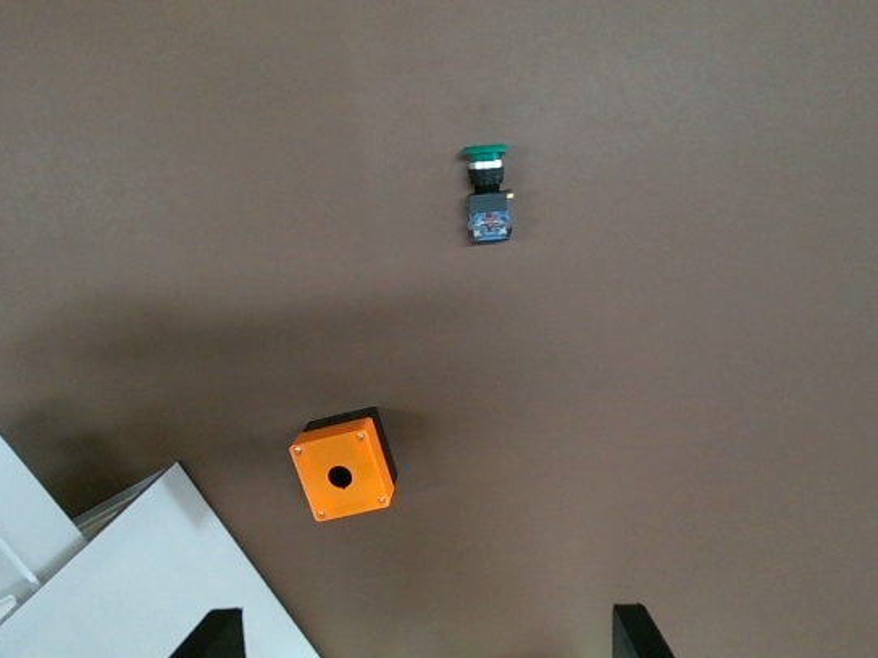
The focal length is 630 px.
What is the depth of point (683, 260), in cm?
55.2
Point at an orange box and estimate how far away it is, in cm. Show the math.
Position in the image: (342, 455)
Edge pixels: (300, 479), (389, 452)
Apparent size = sqrt((389 - 300)**2 + (479 - 452)**2) = 93 px
Actual size ~ 8.4 cm
Distance from the camera = focal length * actual size / apparent size = 630 * 8.4 / 93 = 56.9 cm
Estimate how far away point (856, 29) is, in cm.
49.2
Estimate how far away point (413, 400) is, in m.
0.60
